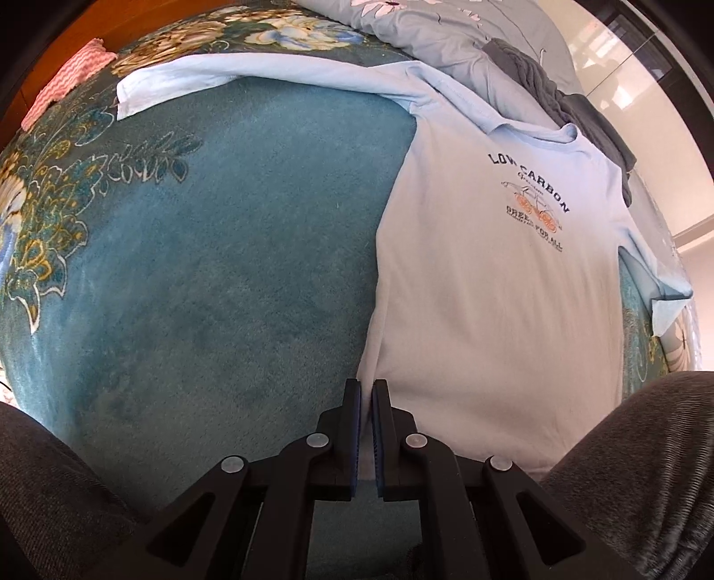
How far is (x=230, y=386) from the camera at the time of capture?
13.2 centimetres

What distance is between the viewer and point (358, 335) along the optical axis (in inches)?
6.23

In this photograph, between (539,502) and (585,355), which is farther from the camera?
(585,355)

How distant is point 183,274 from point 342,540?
0.19m

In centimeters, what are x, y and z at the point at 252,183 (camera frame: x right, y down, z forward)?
(-7.6, -9.1, 16.4)

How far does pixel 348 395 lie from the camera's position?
10.5 cm

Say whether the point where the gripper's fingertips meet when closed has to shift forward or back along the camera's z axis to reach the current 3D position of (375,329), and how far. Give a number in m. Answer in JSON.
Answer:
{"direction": "forward", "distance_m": 0.021}

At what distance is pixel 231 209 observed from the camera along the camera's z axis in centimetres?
15.6

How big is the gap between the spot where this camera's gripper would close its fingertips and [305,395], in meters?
0.03

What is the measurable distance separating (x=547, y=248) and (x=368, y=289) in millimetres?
205

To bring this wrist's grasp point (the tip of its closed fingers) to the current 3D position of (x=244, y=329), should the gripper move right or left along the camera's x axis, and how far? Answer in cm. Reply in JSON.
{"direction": "left", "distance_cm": 6.4}

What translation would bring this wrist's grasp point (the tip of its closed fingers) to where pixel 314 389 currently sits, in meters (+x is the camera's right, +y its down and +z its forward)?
(-0.025, 0.007, 0.014)

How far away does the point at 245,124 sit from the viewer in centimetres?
17.6

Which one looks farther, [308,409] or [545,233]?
[545,233]

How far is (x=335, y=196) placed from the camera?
0.587ft

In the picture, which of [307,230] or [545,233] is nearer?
[307,230]

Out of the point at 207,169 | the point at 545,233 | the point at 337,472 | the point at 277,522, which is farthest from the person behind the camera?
the point at 545,233

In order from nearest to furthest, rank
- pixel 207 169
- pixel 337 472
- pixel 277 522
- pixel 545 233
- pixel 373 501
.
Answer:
pixel 277 522 → pixel 337 472 → pixel 373 501 → pixel 207 169 → pixel 545 233

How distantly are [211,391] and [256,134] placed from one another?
19.5cm

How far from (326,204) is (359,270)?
5.3 centimetres

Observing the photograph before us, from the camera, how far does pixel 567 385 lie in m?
0.19

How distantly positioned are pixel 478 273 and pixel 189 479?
236 mm

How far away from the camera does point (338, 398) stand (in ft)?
0.48

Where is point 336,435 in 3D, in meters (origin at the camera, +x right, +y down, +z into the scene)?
(-0.008, 0.039, 0.081)

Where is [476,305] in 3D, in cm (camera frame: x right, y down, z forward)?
(8.2, -0.5, 18.1)

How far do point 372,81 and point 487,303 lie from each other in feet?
0.82

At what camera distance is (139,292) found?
12.7 cm
